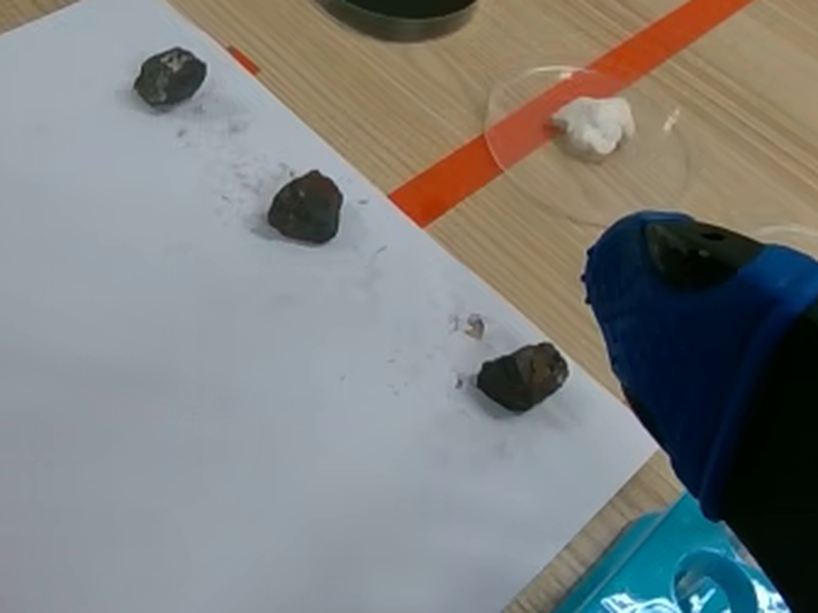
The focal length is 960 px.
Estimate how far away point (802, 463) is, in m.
0.087
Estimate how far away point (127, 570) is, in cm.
27.4
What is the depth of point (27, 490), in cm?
28.6
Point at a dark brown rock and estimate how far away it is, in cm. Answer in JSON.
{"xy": [522, 378], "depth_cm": 31.2}
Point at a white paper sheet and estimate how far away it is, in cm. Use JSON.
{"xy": [193, 487], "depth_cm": 29.3}
